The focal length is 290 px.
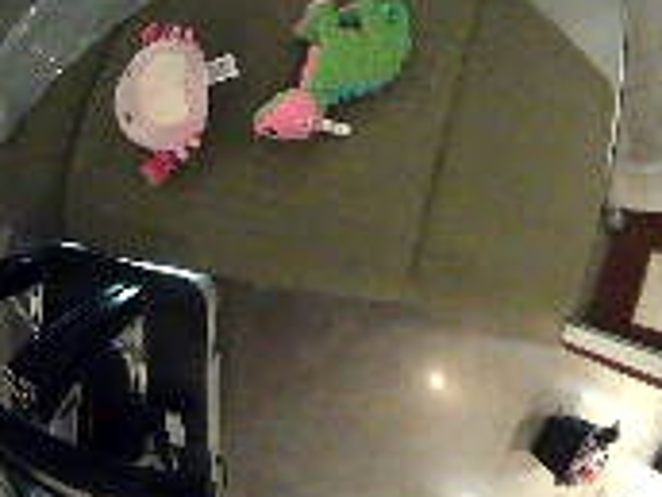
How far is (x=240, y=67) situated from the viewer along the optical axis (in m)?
0.37

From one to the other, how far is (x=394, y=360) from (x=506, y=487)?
1375 millimetres

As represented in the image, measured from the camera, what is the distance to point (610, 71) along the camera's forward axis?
4.325 feet

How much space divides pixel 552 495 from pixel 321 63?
121.14 inches

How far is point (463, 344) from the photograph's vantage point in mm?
1037

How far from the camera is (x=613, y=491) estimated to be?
1676mm

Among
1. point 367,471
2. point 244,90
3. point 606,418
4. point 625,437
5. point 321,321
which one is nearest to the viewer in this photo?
point 244,90

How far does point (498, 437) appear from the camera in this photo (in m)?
1.14

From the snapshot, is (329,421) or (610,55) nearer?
(329,421)

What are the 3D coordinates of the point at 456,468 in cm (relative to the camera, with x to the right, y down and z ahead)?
(52.9, 110.1, 110.6)

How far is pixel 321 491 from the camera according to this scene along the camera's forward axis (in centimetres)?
97.2

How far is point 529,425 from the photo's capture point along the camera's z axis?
3.906 feet

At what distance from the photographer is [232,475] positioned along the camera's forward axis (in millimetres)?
901

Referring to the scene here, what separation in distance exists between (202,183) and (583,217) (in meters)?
0.81

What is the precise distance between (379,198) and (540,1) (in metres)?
3.86

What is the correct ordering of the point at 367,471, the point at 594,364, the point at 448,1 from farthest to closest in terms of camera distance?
the point at 594,364
the point at 367,471
the point at 448,1

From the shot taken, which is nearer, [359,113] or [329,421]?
[359,113]

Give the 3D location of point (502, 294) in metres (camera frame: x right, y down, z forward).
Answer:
(0.344, 0.096, 0.513)

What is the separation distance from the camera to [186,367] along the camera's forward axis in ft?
1.66

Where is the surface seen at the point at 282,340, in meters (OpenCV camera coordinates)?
(-0.159, 0.280, 0.899)

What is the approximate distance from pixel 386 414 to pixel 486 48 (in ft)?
3.85

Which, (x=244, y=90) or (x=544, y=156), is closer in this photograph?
(x=244, y=90)

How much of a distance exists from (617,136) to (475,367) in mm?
1855
